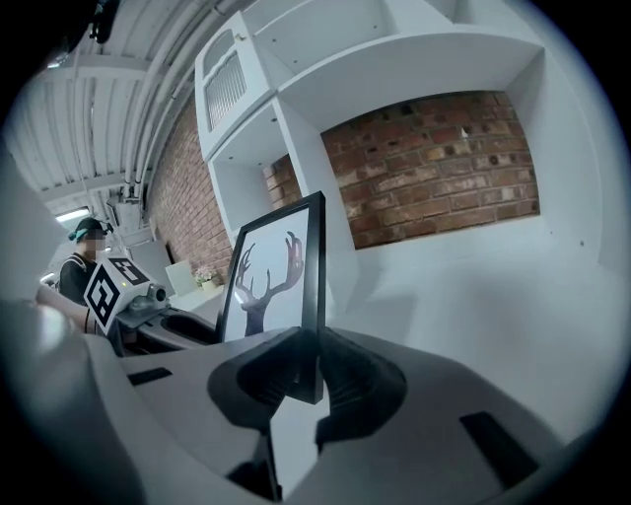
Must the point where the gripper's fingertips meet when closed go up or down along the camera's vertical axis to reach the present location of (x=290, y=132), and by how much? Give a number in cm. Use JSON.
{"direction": "up", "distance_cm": 29.6}

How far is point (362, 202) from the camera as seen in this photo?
51.0 centimetres

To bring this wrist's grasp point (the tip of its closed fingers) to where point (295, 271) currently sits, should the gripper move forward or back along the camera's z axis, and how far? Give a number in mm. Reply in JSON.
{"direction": "forward", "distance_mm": 31}

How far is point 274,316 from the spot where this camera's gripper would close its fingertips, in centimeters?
3.6

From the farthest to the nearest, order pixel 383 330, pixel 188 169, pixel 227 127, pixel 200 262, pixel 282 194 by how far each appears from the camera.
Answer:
1. pixel 200 262
2. pixel 188 169
3. pixel 282 194
4. pixel 227 127
5. pixel 383 330

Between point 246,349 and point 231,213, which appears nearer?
point 246,349

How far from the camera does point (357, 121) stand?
16.32 inches

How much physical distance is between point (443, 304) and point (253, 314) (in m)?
0.320

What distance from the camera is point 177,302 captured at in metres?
0.943

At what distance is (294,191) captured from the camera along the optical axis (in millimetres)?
611

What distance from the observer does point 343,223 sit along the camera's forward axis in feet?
1.369

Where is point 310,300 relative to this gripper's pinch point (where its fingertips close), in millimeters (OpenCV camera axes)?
(6, -16, 17)

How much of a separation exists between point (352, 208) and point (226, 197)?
0.432 meters

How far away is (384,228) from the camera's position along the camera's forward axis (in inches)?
19.86

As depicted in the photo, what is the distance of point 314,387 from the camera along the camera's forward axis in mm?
95

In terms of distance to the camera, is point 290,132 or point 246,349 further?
point 290,132

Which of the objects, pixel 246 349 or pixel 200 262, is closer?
pixel 246 349

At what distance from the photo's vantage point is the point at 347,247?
16.19 inches

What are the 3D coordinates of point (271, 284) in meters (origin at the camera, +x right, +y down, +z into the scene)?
(-0.040, 0.028, 0.144)

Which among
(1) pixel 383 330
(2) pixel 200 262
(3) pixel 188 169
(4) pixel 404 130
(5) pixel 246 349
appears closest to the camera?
(5) pixel 246 349

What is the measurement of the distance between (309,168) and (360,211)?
12.04 inches

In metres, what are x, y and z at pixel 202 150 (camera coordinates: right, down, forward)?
(-0.338, -0.329, 0.342)

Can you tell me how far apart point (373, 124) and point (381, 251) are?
0.447 metres

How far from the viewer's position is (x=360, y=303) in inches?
12.99

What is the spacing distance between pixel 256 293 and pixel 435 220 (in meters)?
0.572

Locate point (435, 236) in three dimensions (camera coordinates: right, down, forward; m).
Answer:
(0.369, -0.060, 0.368)

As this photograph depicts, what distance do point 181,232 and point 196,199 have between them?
1.897 ft
